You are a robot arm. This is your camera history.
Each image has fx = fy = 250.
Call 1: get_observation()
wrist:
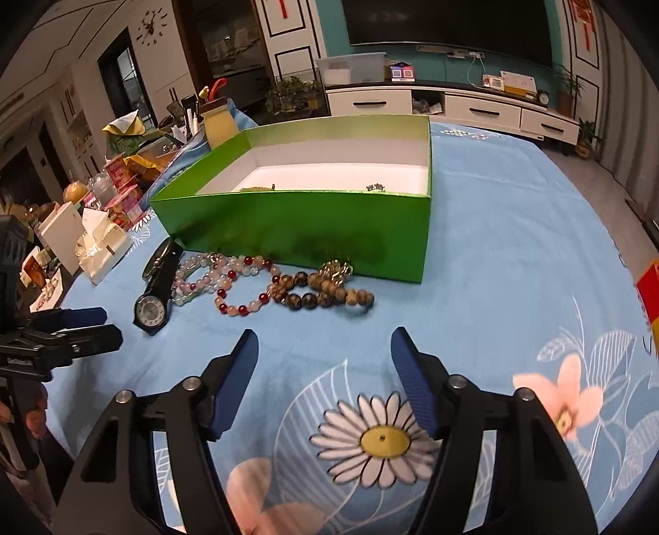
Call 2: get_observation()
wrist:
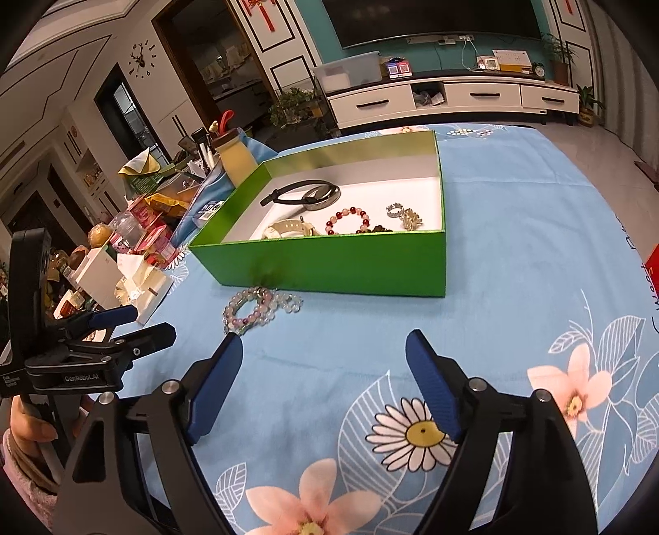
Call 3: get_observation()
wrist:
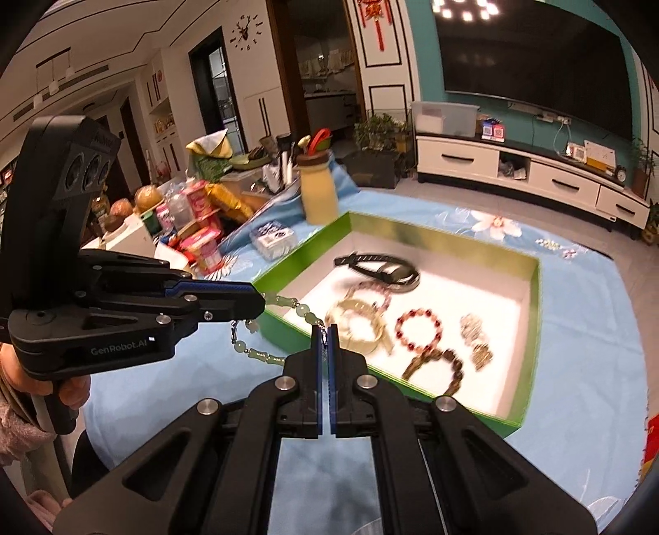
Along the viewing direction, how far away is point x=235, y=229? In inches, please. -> 21.9
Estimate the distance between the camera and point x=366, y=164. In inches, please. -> 67.1
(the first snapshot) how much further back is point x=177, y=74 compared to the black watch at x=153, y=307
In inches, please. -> 60.6
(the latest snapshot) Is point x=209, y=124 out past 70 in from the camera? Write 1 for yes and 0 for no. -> 1
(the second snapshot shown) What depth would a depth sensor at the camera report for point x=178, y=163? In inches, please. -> 22.0
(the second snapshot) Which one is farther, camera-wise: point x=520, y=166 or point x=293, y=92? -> point x=293, y=92
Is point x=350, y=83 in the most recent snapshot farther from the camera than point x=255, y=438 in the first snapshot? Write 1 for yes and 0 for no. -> 1
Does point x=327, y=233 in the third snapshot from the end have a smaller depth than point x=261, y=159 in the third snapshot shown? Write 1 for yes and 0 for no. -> 1
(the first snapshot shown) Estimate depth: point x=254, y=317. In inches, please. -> 7.2
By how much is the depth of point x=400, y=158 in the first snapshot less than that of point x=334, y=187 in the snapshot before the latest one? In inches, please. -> 2.2
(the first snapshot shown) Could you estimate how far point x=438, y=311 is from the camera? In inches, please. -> 6.3
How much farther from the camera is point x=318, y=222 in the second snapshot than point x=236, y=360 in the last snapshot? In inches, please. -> 2.6
